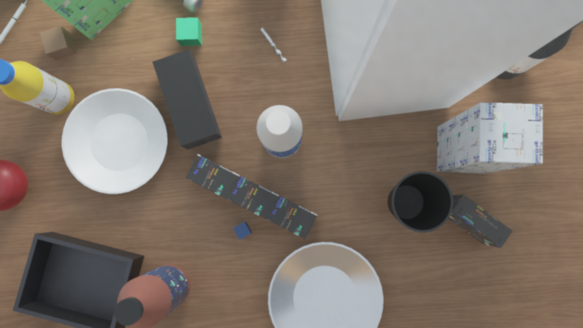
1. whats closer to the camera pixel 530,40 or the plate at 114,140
pixel 530,40
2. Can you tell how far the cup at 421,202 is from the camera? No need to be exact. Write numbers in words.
eighty centimetres
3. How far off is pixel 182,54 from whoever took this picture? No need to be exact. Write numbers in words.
seventy-eight centimetres
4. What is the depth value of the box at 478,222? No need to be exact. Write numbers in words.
seventy-three centimetres
